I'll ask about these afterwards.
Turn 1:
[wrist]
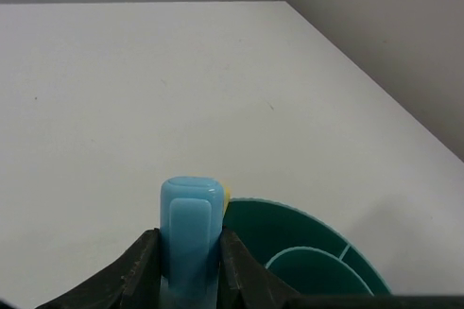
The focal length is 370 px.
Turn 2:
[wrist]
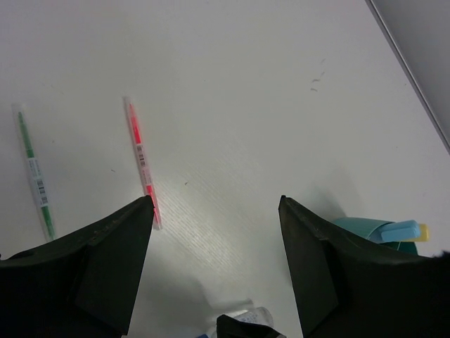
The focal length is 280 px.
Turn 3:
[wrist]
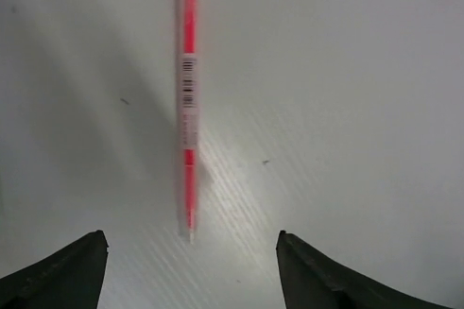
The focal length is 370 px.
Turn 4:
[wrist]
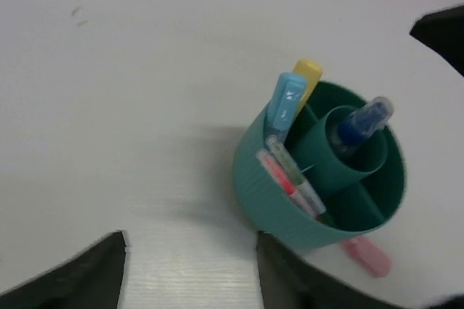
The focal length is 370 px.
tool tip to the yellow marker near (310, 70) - 21.6 cm
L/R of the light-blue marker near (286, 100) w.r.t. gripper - Right
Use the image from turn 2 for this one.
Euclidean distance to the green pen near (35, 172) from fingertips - 21.3 cm
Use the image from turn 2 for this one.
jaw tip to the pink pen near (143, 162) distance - 18.4 cm
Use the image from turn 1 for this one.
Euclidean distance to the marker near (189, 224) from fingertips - 2.6 cm
